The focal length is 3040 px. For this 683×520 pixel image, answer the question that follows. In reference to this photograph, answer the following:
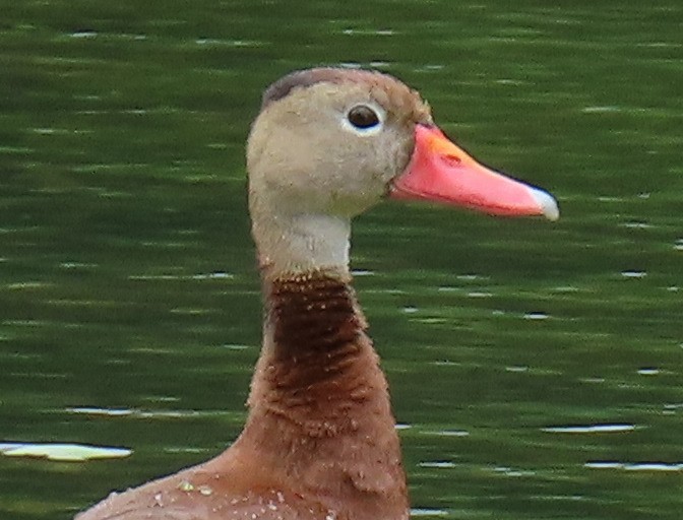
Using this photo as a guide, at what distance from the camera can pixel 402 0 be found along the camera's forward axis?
71.8ft

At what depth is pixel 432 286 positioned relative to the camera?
14305mm

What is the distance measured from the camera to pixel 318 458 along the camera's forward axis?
889cm

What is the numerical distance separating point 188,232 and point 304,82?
6475mm

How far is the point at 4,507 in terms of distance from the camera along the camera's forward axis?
11664 mm

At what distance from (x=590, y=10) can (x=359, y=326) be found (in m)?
12.7

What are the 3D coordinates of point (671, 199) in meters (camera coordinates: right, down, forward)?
(1.73, -0.32, 15.96)

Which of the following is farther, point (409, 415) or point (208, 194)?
point (208, 194)

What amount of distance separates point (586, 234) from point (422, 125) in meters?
6.14

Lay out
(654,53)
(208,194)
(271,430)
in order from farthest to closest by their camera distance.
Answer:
1. (654,53)
2. (208,194)
3. (271,430)

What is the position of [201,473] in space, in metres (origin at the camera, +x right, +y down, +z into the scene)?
(-0.40, 0.62, 8.77)

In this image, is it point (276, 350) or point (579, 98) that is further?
point (579, 98)

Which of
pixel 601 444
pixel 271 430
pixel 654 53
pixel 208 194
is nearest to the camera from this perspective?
pixel 271 430

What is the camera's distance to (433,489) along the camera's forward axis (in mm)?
11758

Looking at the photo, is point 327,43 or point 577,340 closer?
point 577,340

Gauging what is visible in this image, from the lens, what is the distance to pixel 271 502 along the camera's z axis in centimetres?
859

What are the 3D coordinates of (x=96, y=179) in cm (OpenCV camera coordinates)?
(-132, -43, 1630)

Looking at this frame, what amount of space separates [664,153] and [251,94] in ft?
9.47

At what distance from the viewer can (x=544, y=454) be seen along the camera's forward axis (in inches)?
479

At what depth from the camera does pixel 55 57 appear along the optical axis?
63.9 feet

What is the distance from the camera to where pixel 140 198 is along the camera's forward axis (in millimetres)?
15914

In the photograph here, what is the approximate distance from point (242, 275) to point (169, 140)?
2.95m

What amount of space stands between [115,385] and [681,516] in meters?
2.70
